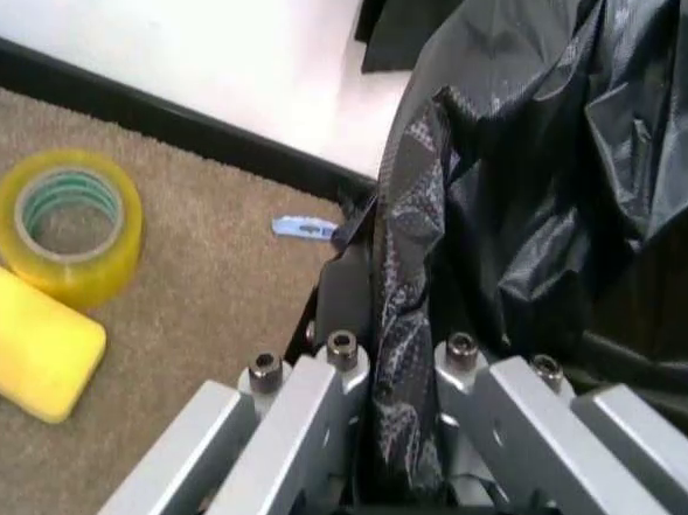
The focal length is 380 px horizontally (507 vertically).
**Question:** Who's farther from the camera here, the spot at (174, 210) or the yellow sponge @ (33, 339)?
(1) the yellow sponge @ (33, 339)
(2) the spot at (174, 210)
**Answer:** 2

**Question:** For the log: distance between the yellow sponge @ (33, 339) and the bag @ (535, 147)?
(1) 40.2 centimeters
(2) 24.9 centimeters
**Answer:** 1

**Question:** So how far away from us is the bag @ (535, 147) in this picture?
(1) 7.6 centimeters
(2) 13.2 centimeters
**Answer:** 2

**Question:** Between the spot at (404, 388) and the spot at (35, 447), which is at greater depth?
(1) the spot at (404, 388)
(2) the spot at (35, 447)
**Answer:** 2

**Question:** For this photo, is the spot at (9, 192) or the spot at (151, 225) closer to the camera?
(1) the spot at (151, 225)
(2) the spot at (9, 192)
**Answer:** 2

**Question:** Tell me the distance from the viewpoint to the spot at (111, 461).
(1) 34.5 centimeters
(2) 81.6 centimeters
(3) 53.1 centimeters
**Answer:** 1

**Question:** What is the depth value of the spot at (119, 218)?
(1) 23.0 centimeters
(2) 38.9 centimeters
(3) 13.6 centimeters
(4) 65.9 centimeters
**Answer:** 2

